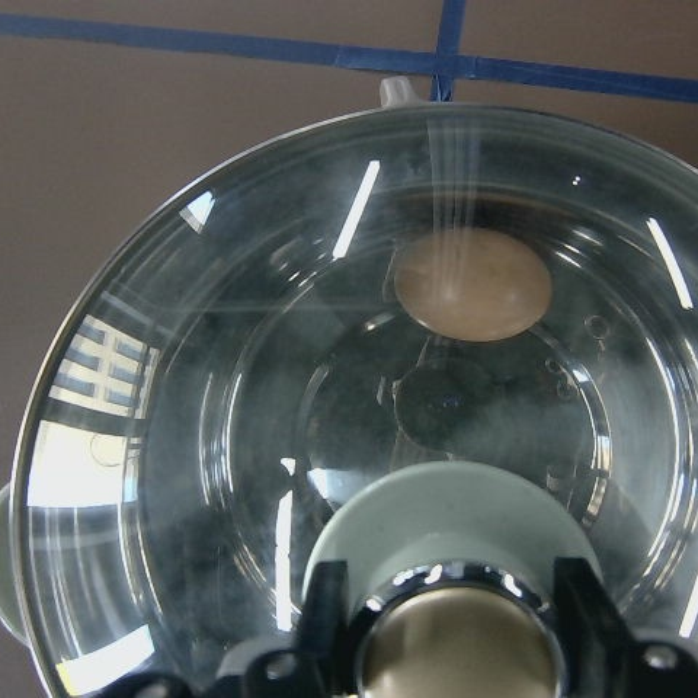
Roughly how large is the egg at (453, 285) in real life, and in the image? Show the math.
True span ≈ 6.0 cm
Edge pixels: (394, 285), (551, 285)
Span in pixels = 551 − 394 = 157 px
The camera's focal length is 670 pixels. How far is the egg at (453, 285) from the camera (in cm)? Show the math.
Distance from the camera = focal length × true span ÷ span in pixels = 670 × 6.0 ÷ 157 = 25.6 cm
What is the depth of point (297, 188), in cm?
21.0
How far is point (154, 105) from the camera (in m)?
0.319
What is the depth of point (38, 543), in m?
0.193
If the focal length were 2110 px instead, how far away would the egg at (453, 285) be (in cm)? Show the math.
Distance from the camera = focal length × true span ÷ span in pixels = 2110 × 6.0 ÷ 157 = 80.6 cm
